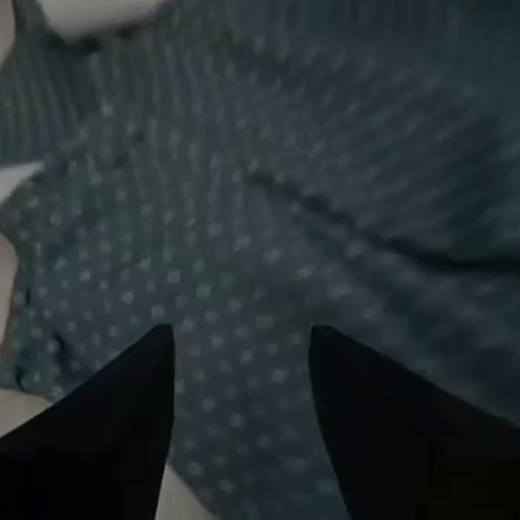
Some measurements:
Q: What is the two-direction offset between the gripper axis and the cloth seen at <360, 165>? Report lengths in cm. Answer in a sentence.
A: Move the gripper 4.8 cm to the right and 2.9 cm up.
Q: find the forward offset of the cloth seen at <360, 165> from the fingertips along the approach axis
Report lengths in cm. Tell me briefly.
A: It's 7.5 cm.
